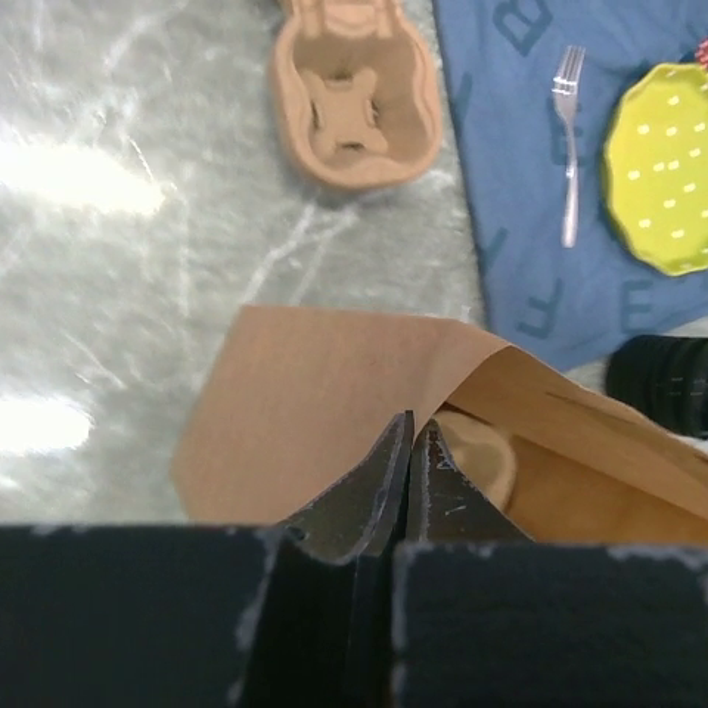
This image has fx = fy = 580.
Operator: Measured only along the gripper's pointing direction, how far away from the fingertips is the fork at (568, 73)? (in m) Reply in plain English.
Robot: The approach depth from the fingertips to the fork at (568, 73) is about 0.421 metres.
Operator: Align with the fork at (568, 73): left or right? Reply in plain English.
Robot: Relative to the end effector, the fork at (568, 73) falls on the right.
